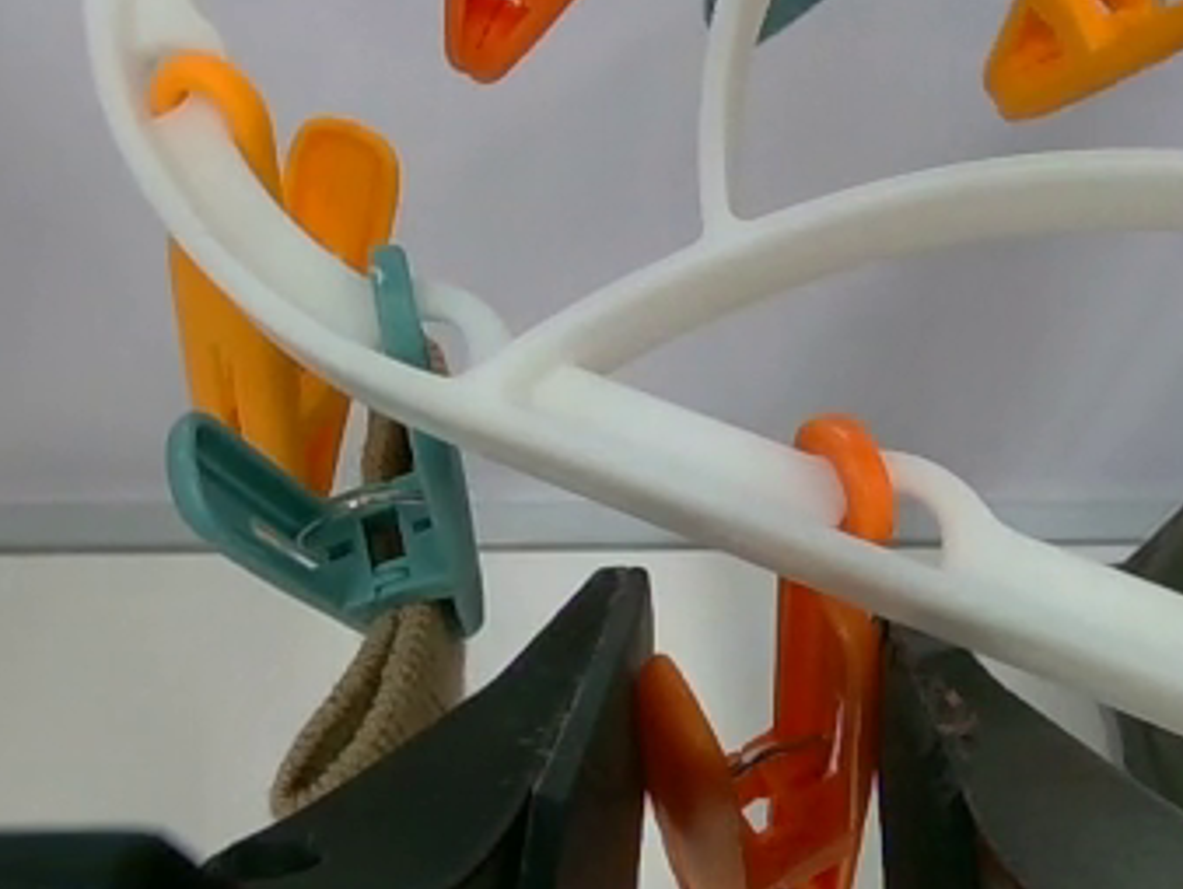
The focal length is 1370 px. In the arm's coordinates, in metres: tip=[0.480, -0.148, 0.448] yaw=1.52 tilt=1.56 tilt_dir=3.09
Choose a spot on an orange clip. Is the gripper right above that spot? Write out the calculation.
Orange clip: at (778, 796)
Going straight down, the gripper lands at: (751, 605)
Offset right in the image ≈ 0.004 m
Offset up in the image ≈ -0.019 m
Image right, in the arm's axes = (cos(yaw), sin(yaw)) = (cos(1.52), sin(1.52)) = (0.051, 0.999)
Image up, in the arm's axes = (-sin(yaw), cos(yaw)) = (-0.999, 0.051)
Move = offset right · image right + offset up · image up = 0.004 · (0.051, 0.999) + (-0.019) · (-0.999, 0.051) = (0.019, 0.003) m
Target = tip + move = (0.480, -0.148) + (0.019, 0.003) = (0.499, -0.145) m
Length of the move = √(0.019² + 0.003²) = 0.019 m
Lined up (within 0.02 m)? 0.019 < 0.02, so yes
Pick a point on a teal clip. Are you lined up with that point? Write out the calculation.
Teal clip: at (334, 551)
Going straight down, the gripper lands at: (751, 605)
Offset right in the image ≈ -0.046 m
Offset up in the image ≈ 0.005 m
Image right, in the arm's axes = (cos(yaw), sin(yaw)) = (cos(1.52), sin(1.52)) = (0.051, 0.999)
Image up, in the arm's axes = (-sin(yaw), cos(yaw)) = (-0.999, 0.051)
Move = offset right · image right + offset up · image up = -0.046 · (0.051, 0.999) + 0.005 · (-0.999, 0.051) = (-0.007, -0.046) m
Target = tip + move = (0.480, -0.148) + (-0.007, -0.046) = (0.473, -0.194) m
Length of the move = √((-0.007)² + (-0.046)²) = 0.047 m
Lined up (within 0.02 m)? 0.047 ≥ 0.02, so no
